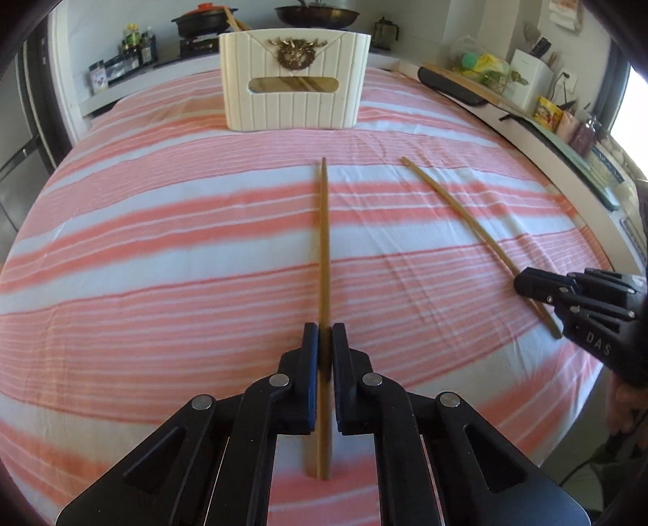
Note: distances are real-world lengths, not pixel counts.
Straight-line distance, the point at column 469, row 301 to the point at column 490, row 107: 20 inches.
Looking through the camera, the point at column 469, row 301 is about 6 inches away.
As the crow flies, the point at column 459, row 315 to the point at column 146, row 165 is 12 inches.
